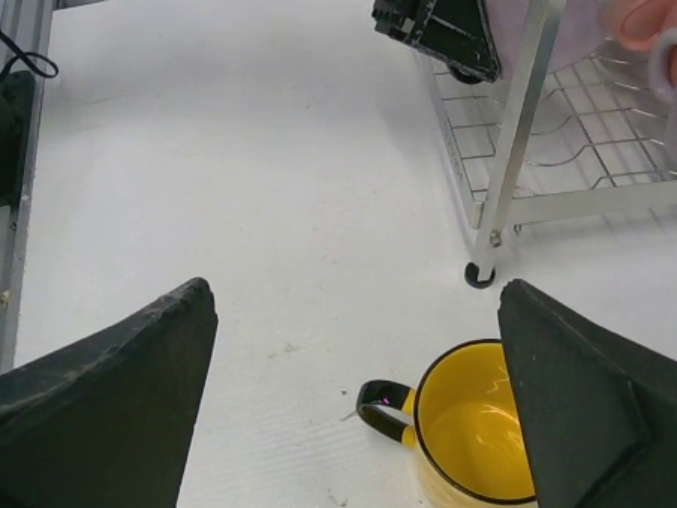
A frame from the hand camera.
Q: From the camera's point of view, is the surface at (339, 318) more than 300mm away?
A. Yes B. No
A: A. Yes
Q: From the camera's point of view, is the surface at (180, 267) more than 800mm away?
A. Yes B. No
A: B. No
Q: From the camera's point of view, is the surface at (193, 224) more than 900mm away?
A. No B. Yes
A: A. No
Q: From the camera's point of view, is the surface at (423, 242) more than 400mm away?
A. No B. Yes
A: B. Yes
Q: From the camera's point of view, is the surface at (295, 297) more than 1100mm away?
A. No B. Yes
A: A. No
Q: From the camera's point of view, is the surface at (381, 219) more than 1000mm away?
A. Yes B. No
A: B. No
